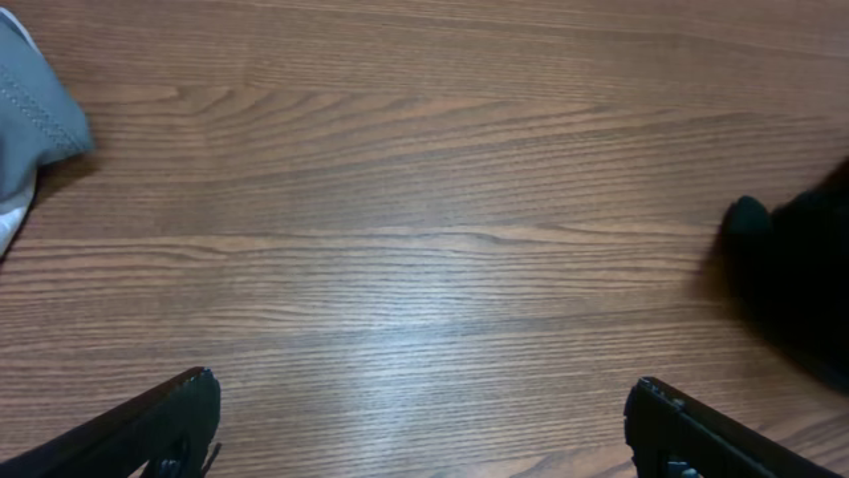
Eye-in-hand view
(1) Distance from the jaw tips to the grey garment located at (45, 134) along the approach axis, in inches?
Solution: Close to 6.9 in.
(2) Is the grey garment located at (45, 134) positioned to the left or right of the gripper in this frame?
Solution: Looks like left.
